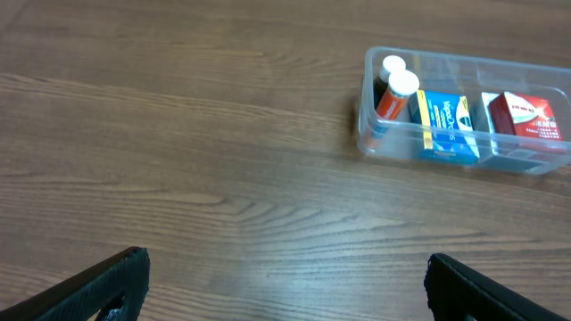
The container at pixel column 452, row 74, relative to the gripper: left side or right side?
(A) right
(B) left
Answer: (A) right
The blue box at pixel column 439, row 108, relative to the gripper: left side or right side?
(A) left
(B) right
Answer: (B) right
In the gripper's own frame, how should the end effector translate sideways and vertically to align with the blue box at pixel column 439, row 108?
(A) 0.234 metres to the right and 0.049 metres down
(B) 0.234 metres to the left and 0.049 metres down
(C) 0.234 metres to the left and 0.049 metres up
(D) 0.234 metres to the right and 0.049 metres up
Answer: (A) 0.234 metres to the right and 0.049 metres down
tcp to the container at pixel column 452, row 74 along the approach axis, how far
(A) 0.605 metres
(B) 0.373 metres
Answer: (B) 0.373 metres
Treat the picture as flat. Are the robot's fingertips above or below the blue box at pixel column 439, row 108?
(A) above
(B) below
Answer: (B) below
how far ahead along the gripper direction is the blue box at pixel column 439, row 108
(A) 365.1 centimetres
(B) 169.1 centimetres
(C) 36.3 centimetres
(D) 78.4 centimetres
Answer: (C) 36.3 centimetres
